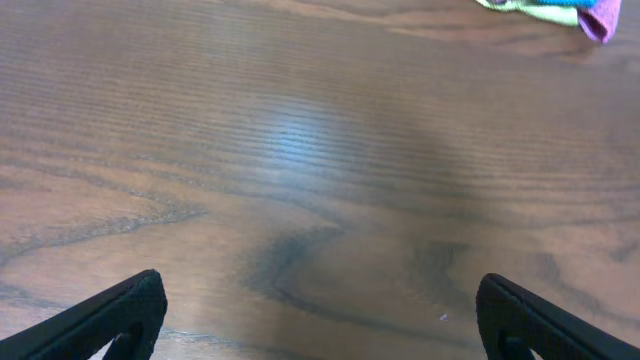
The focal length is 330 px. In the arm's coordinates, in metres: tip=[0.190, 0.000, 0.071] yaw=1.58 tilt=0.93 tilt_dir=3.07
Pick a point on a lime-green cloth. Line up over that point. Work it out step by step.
Lime-green cloth: at (561, 15)
Where the gripper would land: (299, 321)
Offset right in the picture ≈ 0.231 m
Offset up in the picture ≈ 0.261 m
Picture right, in the arm's axes = (cos(yaw), sin(yaw)) = (cos(1.58), sin(1.58)) = (-0.009, 1.000)
Picture up, in the arm's axes = (-sin(yaw), cos(yaw)) = (-1.000, -0.009)
Move = offset right · picture right + offset up · picture up = 0.231 · (-0.009, 1.000) + 0.261 · (-1.000, -0.009) = (-0.263, 0.229) m
Target = tip + move = (0.190, 0.000) + (-0.263, 0.229) = (-0.073, 0.229) m
Distance to move = √((-0.263)² + 0.229²) = 0.349 m
Already lined up (within 0.02 m)? 0.349 ≥ 0.02, so no
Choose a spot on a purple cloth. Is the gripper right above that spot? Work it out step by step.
Purple cloth: at (598, 18)
Where the gripper would land: (299, 321)
Offset right in the picture ≈ 0.254 m
Offset up in the picture ≈ 0.249 m
Picture right, in the arm's axes = (cos(yaw), sin(yaw)) = (cos(1.58), sin(1.58)) = (-0.009, 1.000)
Picture up, in the arm's axes = (-sin(yaw), cos(yaw)) = (-1.000, -0.009)
Move = offset right · picture right + offset up · picture up = 0.254 · (-0.009, 1.000) + 0.249 · (-1.000, -0.009) = (-0.251, 0.252) m
Target = tip + move = (0.190, 0.000) + (-0.251, 0.252) = (-0.061, 0.252) m
Distance to move = √((-0.251)² + 0.252²) = 0.356 m
Lined up (within 0.02 m)? 0.356 ≥ 0.02, so no
